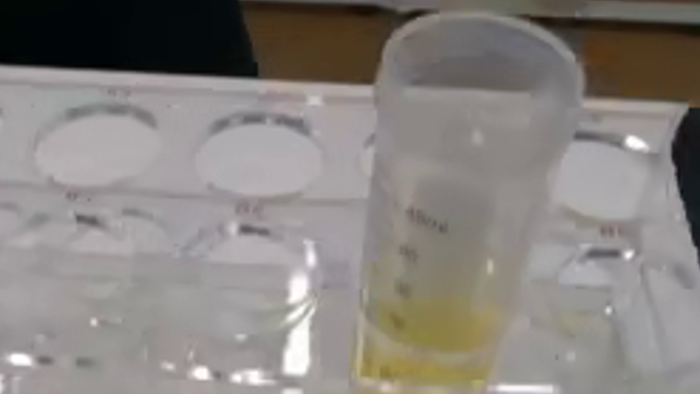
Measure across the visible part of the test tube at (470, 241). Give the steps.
Real size ≈ 2.6 cm
Edges: (369, 216), (528, 256)
Size in the image = √((528 − 369)² + (256 − 216)²) = 164 px
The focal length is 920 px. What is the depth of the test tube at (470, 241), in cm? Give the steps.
Depth = focal length × real size ÷ size in the image = 920 × 2.6 ÷ 164 = 14.6 cm
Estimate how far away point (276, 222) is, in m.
0.238
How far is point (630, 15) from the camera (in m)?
1.599
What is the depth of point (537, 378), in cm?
23.2
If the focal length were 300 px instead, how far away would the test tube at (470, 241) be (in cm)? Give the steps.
Depth = focal length × real size ÷ size in the image = 300 × 2.6 ÷ 164 = 4.8 cm
